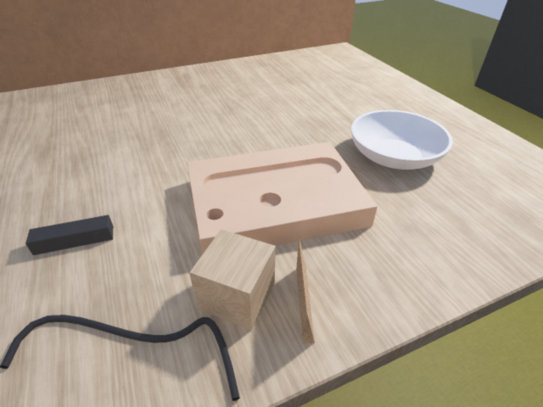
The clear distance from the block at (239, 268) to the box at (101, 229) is 0.14 m.
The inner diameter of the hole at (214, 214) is 0.02 m.
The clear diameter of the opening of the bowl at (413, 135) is 0.13 m.
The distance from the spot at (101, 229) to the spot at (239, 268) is 0.18 m.
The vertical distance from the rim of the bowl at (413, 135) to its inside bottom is 0.03 m.
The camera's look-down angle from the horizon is 41°.
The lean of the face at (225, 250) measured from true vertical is 90°.
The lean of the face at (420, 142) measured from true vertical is 55°.
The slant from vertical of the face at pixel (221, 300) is 0°.
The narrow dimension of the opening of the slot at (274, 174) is 0.04 m.
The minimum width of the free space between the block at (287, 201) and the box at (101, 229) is 0.10 m.
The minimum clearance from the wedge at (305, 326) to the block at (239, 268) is 0.02 m.
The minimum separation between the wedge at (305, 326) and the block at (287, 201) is 0.04 m.
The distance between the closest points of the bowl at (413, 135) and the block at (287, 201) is 0.03 m.
